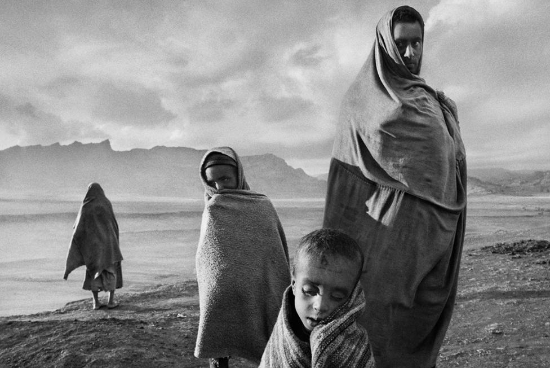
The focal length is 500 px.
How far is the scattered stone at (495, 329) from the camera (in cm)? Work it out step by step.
Edge pixels: (486, 328), (502, 328)
Real size ≈ 15.2 cm
Apparent size = 502 - 486 = 16 px
Depth = focal length · real size / apparent size = 500 · 15.2 / 16 = 475.0 cm
